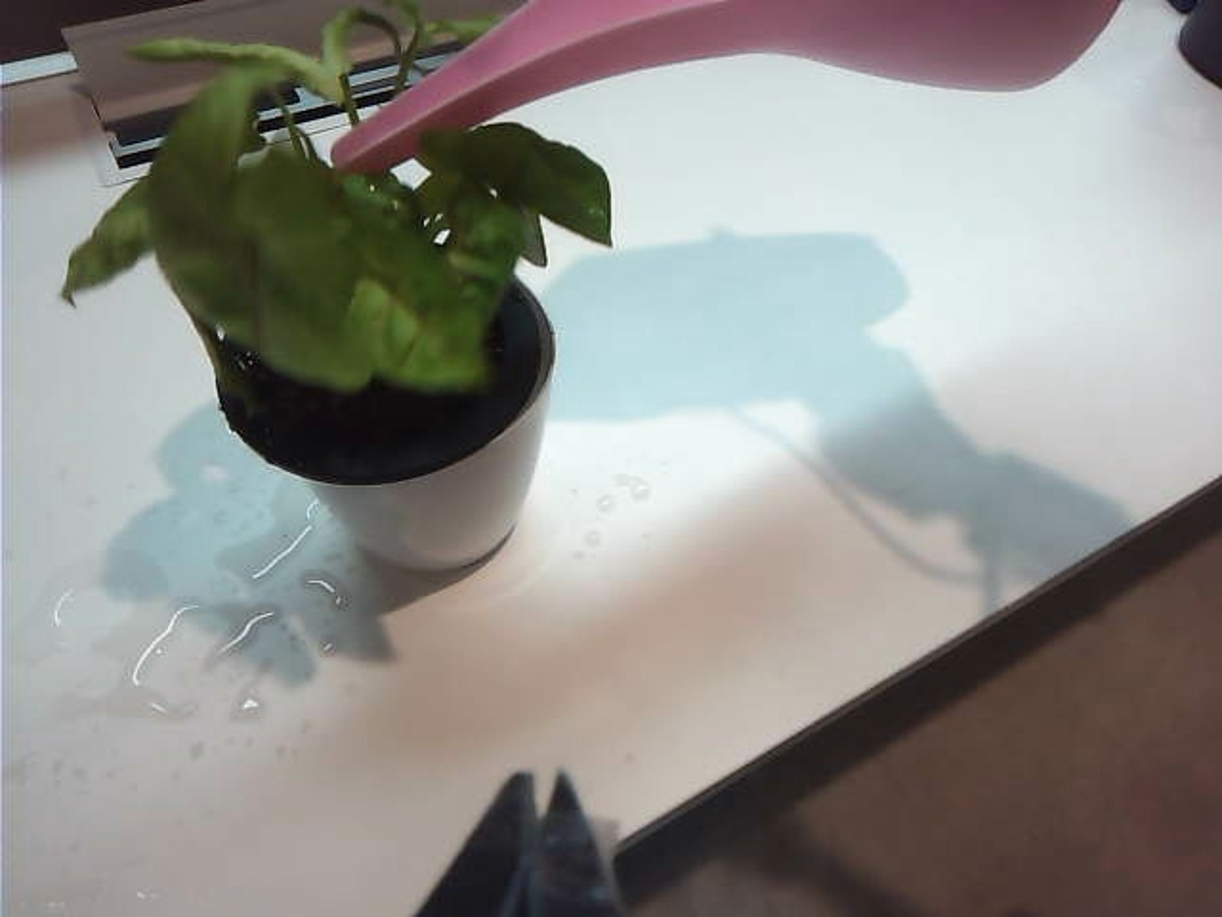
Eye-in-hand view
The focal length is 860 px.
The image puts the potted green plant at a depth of 25 cm.
